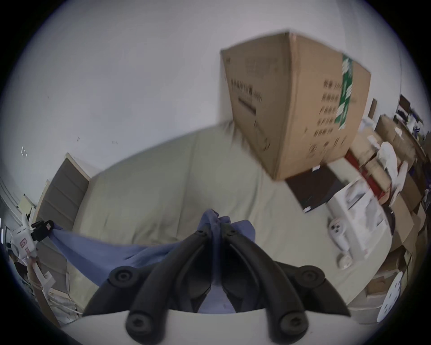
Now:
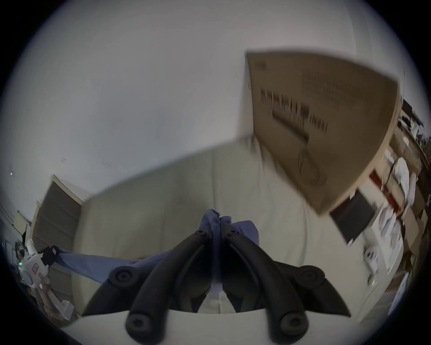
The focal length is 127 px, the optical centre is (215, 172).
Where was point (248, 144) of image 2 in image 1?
[225, 127]
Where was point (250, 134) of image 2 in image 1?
[229, 120]
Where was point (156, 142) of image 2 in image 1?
[153, 125]
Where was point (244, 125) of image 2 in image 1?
[224, 113]
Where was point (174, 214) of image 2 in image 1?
[159, 174]
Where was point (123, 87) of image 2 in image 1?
[129, 84]
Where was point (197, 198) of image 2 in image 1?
[176, 163]
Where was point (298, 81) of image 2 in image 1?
[245, 70]
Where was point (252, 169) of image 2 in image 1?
[222, 143]
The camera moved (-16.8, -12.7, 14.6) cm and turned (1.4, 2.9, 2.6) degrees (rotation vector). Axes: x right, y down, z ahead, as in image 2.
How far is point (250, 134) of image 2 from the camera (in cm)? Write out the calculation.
In image 1: (229, 120)
Lens distortion: small
With the camera's turn undone = (229, 120) rotated by (-1.4, -2.9, -2.6) degrees = (220, 123)
Parallax in x = 220 - 250 = -30 px
Pixels from centre = 220 - 215 = 5 px
Depth = (focal length · move right - pixels from centre · move ahead) / parallax = (127 · (-16.8) - 5 · 14.6) / (-30) = (-2133.6 - 73) / (-30) = -2206.6 / (-30) = 73.6 cm
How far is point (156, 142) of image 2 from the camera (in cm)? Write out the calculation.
In image 1: (153, 125)
Lens distortion: too large to triangulate
Estimated depth ≈ 62.2 cm
